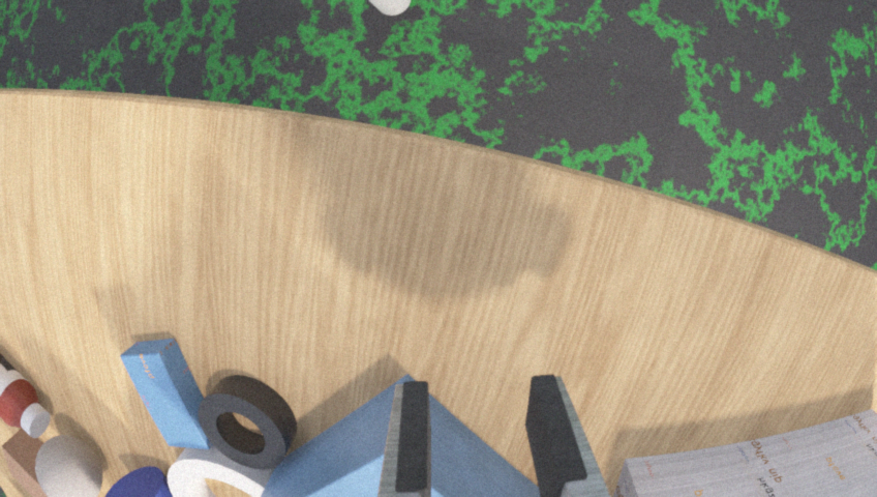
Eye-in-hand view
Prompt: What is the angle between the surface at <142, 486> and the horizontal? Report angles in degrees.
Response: 90

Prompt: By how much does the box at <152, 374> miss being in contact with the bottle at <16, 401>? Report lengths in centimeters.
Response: 17

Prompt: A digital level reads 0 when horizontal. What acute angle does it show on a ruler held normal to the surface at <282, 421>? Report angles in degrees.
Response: 0

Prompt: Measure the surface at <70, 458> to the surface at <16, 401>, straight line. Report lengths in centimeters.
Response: 8

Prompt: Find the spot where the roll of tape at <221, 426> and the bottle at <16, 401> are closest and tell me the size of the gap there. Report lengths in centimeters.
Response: 21

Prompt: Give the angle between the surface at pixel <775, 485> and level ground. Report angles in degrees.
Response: 90

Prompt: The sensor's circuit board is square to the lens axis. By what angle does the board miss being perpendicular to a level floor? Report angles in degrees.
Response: 71

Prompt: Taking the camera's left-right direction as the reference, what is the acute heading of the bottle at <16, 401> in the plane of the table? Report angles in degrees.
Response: 27

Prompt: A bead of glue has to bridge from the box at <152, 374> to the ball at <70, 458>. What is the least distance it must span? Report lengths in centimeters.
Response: 13

